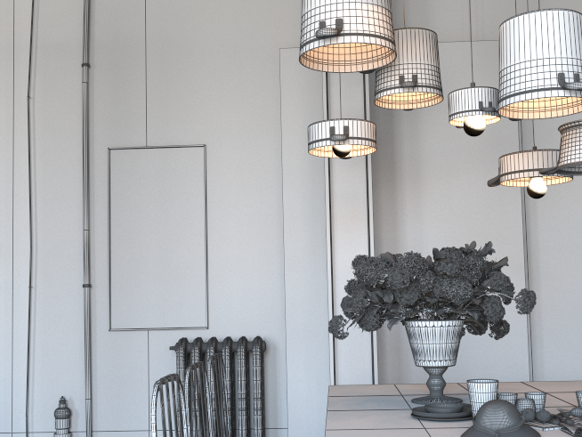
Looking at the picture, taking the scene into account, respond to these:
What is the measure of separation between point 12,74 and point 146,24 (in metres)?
1.07

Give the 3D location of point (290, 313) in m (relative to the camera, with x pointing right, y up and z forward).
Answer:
(0.00, -0.66, 5.45)

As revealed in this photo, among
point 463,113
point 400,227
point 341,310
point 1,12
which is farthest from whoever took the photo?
point 1,12

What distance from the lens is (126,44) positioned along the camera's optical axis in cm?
589

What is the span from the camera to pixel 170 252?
5706 mm

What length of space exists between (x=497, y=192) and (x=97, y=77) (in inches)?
119

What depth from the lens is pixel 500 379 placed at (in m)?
5.32

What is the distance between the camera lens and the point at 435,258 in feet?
9.64

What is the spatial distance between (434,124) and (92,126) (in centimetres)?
249

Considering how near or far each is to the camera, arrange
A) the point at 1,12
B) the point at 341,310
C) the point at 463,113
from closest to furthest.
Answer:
the point at 463,113, the point at 341,310, the point at 1,12

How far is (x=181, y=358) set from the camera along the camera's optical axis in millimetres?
5293

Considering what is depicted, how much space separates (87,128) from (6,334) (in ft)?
5.26

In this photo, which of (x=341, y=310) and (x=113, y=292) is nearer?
(x=341, y=310)

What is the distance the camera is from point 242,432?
5.21 metres

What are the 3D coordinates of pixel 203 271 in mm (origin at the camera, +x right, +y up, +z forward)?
(-630, -385, 5675)

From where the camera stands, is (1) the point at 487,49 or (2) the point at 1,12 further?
(2) the point at 1,12

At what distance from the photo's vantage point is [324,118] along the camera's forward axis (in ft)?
16.6

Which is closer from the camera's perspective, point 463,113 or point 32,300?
point 463,113

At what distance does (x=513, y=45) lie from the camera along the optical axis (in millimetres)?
2581

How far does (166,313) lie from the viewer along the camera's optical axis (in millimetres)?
5660

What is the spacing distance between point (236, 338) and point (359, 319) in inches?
104

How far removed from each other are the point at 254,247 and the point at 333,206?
87cm

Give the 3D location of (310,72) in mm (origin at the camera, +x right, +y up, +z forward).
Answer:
(136, 1032, 5615)
